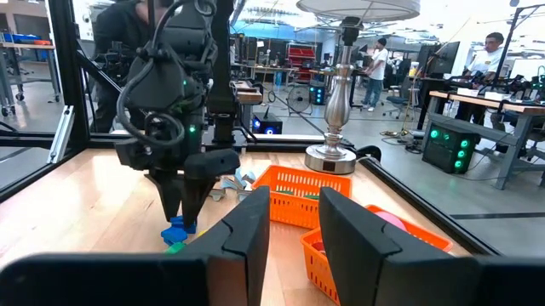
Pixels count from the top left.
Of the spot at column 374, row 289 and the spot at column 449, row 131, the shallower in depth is the spot at column 374, row 289.
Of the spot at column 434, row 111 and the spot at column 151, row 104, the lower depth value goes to the spot at column 151, row 104.
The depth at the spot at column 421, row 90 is 3.8 metres.
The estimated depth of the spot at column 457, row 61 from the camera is 3.7 metres.
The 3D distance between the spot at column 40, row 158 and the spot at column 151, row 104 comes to 0.5 metres.
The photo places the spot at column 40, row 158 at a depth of 0.6 metres.
